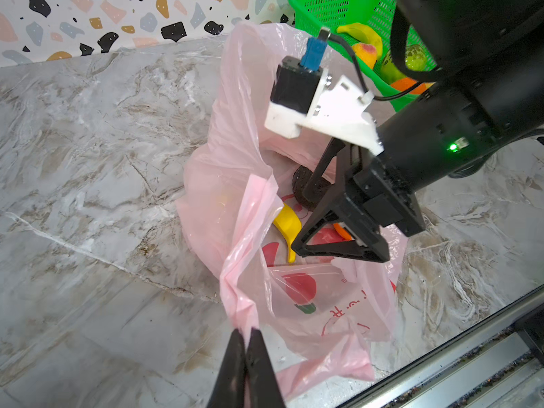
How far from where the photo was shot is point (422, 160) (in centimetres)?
17.1

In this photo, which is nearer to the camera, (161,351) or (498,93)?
(498,93)

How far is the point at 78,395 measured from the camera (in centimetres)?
21.7

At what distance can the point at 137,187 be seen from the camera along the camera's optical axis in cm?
34.3

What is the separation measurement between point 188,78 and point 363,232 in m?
0.47

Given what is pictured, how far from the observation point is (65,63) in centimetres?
45.2

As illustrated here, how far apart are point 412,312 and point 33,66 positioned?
794mm

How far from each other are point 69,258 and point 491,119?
43.5cm

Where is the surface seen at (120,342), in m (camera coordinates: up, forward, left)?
(-0.153, 0.246, 0.179)

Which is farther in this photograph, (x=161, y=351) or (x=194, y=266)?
(x=194, y=266)

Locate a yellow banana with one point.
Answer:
(288, 226)

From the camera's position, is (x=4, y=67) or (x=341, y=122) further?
(x=4, y=67)

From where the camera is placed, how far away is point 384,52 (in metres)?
0.60

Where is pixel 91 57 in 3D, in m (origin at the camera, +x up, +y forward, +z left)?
(0.295, 0.472, 0.390)

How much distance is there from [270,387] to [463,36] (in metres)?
0.17

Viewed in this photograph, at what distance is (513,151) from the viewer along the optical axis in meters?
0.51

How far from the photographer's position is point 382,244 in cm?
18.1

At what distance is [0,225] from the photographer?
0.927 feet

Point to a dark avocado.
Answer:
(302, 177)
